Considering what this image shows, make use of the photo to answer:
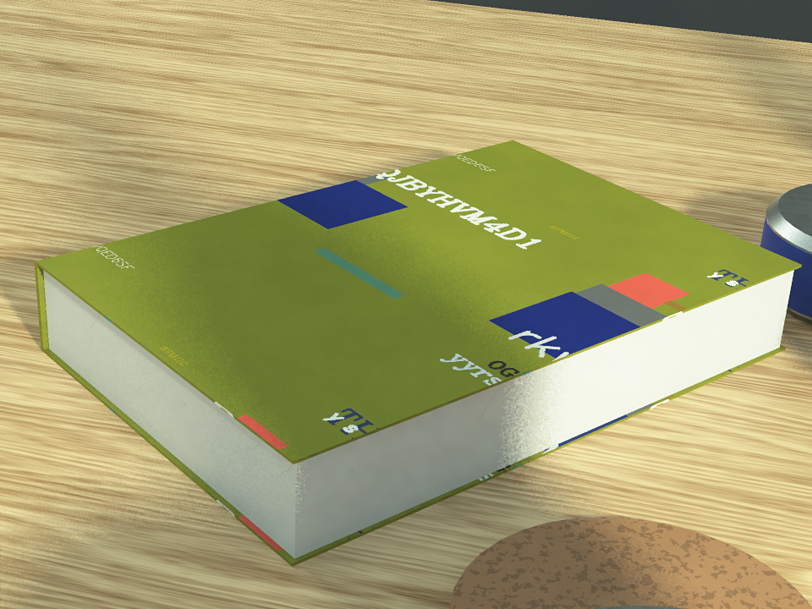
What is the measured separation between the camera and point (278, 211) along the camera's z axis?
1.773 feet

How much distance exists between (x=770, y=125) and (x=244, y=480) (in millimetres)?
452

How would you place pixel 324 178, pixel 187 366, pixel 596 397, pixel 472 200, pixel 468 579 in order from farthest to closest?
pixel 324 178, pixel 472 200, pixel 596 397, pixel 187 366, pixel 468 579

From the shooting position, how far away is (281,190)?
65.2cm

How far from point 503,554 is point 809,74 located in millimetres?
540

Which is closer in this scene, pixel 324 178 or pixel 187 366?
pixel 187 366

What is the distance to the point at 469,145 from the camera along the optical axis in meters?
0.716

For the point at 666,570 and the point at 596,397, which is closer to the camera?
the point at 666,570

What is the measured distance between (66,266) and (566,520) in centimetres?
19.4

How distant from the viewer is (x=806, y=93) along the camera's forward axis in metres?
0.820

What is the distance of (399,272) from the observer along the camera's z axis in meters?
0.496

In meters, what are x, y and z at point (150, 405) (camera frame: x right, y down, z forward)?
(-0.082, 0.032, 0.453)

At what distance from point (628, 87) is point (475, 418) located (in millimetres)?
427

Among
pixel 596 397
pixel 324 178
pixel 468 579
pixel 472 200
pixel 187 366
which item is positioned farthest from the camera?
pixel 324 178

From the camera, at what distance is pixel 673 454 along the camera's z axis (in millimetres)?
465

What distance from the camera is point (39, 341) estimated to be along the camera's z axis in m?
0.513

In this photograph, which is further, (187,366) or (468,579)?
(187,366)

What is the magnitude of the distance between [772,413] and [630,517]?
0.289 feet

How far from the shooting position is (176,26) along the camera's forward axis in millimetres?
883

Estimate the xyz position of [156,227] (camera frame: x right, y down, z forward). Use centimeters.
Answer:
(-10.7, -3.3, 60.9)

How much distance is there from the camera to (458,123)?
74.5 cm

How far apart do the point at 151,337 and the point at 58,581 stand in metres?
0.087

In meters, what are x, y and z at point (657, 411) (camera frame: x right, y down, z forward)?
(0.087, 0.037, 0.489)
